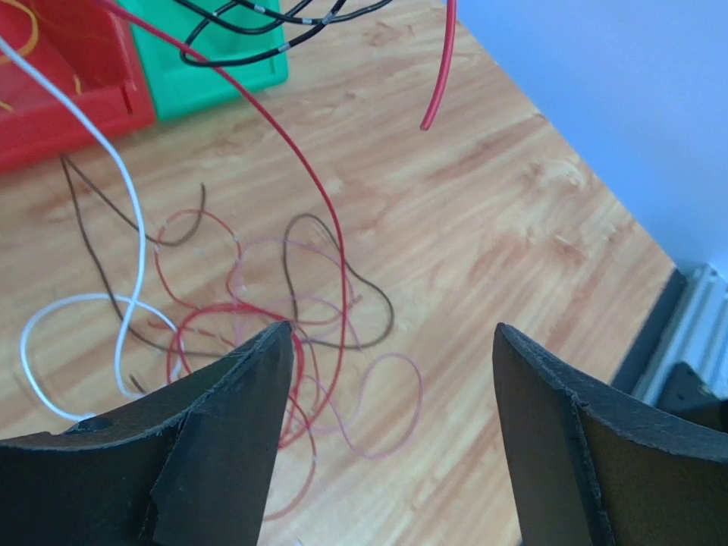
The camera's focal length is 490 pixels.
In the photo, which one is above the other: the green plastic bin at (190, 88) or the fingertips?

The green plastic bin at (190, 88)

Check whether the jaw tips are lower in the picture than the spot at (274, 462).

No

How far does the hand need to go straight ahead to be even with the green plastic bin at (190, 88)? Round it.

9 in

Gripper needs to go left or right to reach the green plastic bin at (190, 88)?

Left

